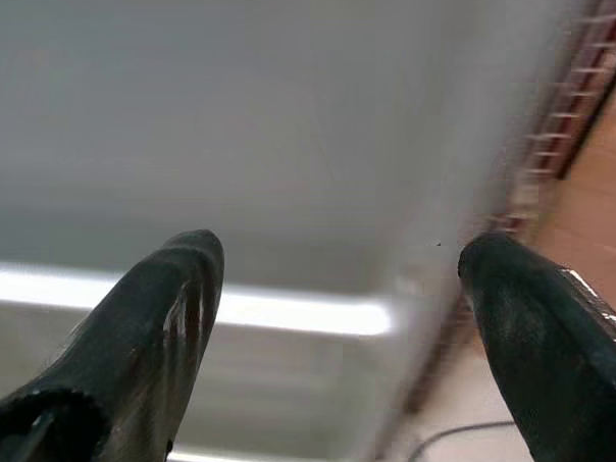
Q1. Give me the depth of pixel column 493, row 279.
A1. The z-distance from the camera to pixel column 493, row 279 is 0.085 m.

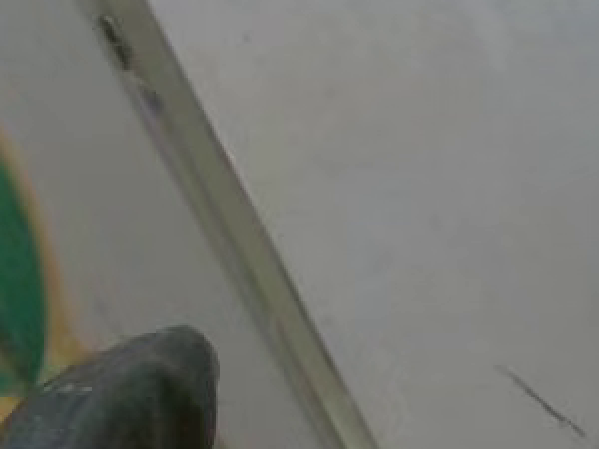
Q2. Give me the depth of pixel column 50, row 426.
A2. The z-distance from the camera to pixel column 50, row 426 is 0.073 m.

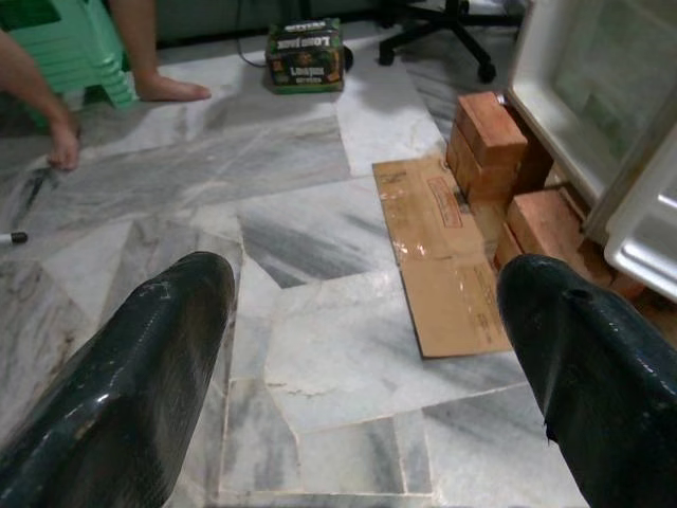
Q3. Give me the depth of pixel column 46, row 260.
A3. The z-distance from the camera to pixel column 46, row 260 is 1.070 m.

